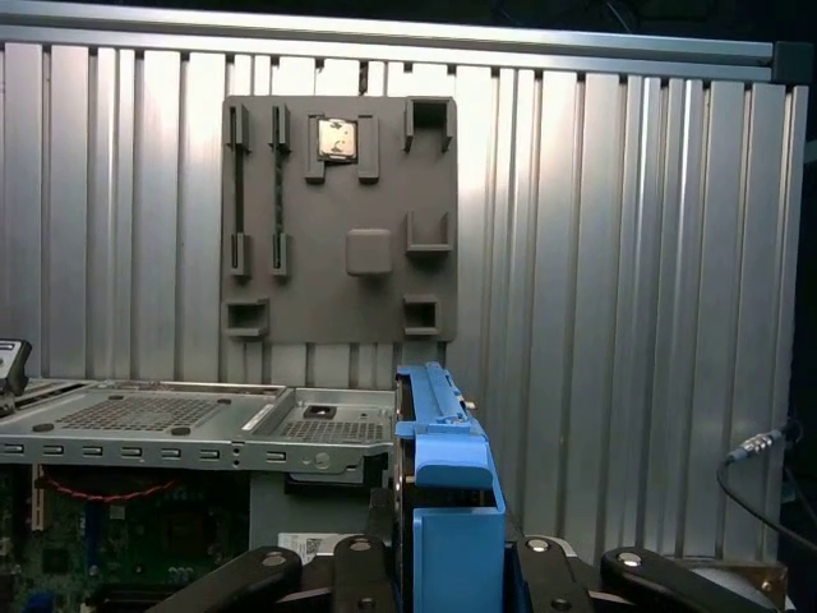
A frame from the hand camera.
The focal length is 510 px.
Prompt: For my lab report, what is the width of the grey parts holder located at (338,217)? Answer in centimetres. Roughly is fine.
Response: 21 centimetres

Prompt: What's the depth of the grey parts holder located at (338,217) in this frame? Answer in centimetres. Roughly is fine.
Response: 45 centimetres

